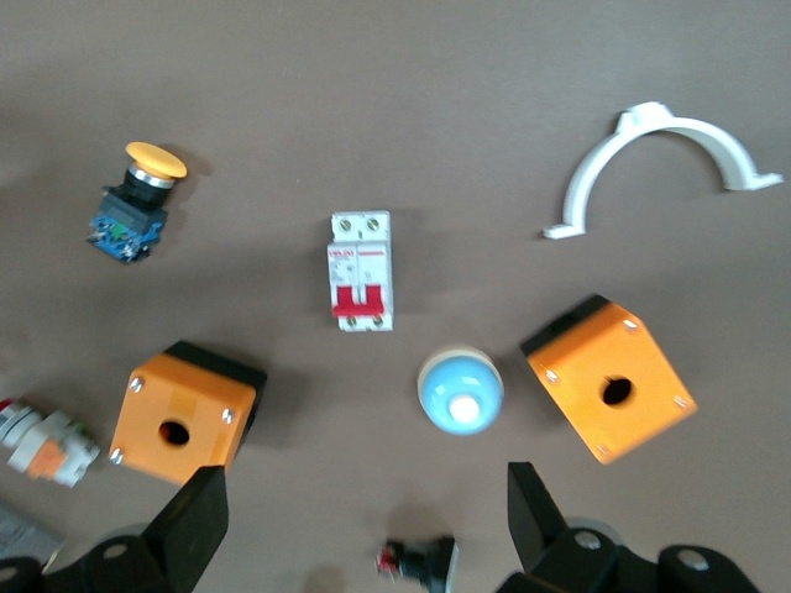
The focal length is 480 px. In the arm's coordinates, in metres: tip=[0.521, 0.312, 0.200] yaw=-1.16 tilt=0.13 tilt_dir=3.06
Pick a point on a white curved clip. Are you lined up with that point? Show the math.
White curved clip: pixel (647, 117)
Spot straight below the gripper: (397, 317)
Error right in the image ~ 0.165 m
Error up in the image ~ 0.139 m
Image right, in the arm's axes = (cos(yaw), sin(yaw)) = (cos(-1.16), sin(-1.16)) = (0.399, -0.917)
Image up, in the arm's axes = (-sin(yaw), cos(yaw)) = (0.917, 0.399)
Move = error right * image right + error up * image up = 0.165 * (0.399, -0.917) + 0.139 * (0.917, 0.399) = (0.193, -0.096) m
New position = tip + move = (0.521, 0.312) + (0.193, -0.096) = (0.714, 0.216) m
Distance to move = sqrt(0.193**2 + (-0.096)**2) = 0.216 m
Lined up (within 0.02 m)? 0.216 >= 0.02, so no
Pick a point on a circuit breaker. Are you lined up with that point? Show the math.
Circuit breaker: pixel (359, 252)
Spot straight below the gripper: (397, 317)
Error right in the image ~ -0.019 m
Error up in the image ~ 0.057 m
Image right, in the arm's axes = (cos(yaw), sin(yaw)) = (cos(-1.16), sin(-1.16)) = (0.399, -0.917)
Image up, in the arm's axes = (-sin(yaw), cos(yaw)) = (0.917, 0.399)
Move = error right * image right + error up * image up = -0.019 * (0.399, -0.917) + 0.057 * (0.917, 0.399) = (0.045, 0.040) m
New position = tip + move = (0.521, 0.312) + (0.045, 0.040) = (0.566, 0.352) m
Distance to move = sqrt(0.045**2 + 0.040**2) = 0.060 m
Lined up (within 0.02 m)? 0.060 >= 0.02, so no
